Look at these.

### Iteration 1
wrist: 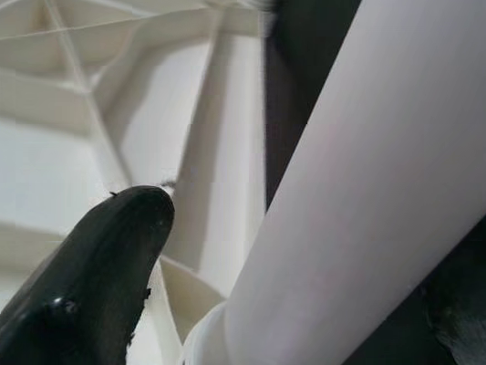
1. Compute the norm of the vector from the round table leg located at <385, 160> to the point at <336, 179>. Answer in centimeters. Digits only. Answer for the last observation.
0.9

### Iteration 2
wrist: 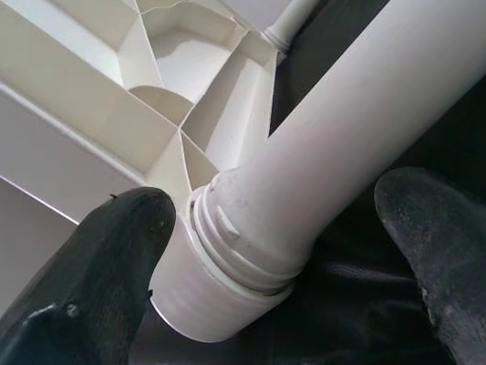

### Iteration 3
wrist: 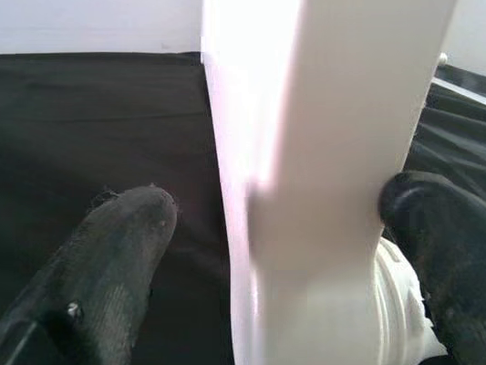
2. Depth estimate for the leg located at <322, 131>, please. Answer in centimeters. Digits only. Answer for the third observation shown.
9.2
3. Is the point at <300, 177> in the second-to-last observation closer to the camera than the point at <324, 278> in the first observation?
No.

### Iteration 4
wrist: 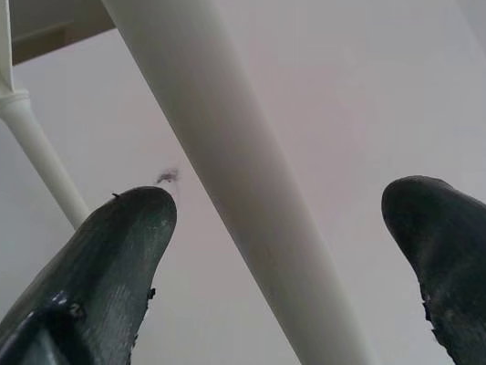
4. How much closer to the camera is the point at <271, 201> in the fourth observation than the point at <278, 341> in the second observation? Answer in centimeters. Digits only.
3.8
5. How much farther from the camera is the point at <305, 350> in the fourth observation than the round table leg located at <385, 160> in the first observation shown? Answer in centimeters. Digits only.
5.1
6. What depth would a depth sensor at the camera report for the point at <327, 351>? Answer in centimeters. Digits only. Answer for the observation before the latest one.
11.8
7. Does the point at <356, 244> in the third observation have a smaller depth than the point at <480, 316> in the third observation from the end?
No.
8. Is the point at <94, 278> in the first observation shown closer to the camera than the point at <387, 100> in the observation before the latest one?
Yes.
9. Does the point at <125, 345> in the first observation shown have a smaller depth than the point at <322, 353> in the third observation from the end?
Yes.
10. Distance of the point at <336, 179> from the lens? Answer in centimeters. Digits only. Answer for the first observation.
6.2
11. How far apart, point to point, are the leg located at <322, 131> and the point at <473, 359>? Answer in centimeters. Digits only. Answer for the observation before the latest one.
5.5
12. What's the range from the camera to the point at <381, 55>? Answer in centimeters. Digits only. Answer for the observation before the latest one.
8.5
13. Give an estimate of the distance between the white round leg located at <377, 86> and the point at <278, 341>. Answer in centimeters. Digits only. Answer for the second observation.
9.2
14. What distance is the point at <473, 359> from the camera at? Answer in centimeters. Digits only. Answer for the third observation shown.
6.6
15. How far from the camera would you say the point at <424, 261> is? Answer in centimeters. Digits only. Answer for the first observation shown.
6.6
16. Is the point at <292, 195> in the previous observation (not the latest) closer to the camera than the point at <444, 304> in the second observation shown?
No.
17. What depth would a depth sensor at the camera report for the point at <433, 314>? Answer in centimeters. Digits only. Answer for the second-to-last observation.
7.7
